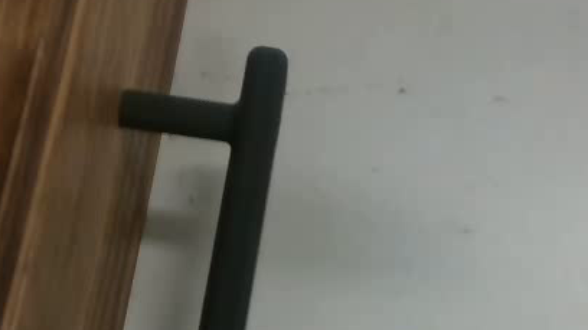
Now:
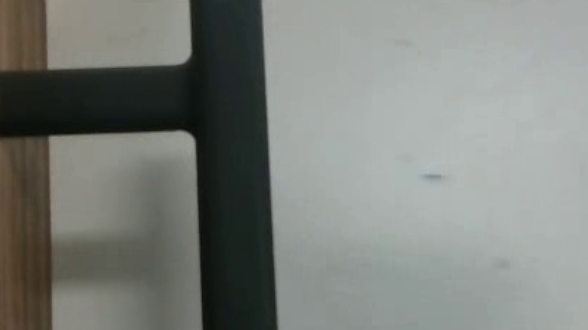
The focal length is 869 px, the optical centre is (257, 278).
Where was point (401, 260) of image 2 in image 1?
out of view
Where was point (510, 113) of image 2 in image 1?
out of view
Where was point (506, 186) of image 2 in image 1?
out of view
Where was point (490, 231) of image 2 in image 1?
out of view
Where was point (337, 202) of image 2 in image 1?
out of view
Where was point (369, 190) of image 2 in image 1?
out of view
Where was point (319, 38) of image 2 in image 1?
out of view
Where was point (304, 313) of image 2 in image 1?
out of view
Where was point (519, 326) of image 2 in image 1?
out of view
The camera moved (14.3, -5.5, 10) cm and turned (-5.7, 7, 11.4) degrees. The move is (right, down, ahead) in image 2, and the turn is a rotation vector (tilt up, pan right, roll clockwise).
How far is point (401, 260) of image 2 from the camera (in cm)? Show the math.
In image 1: out of view, so can't triangulate
Depth ≈ 25.1 cm
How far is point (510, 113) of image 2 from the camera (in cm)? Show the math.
In image 1: out of view, so can't triangulate
Depth ≈ 25.5 cm
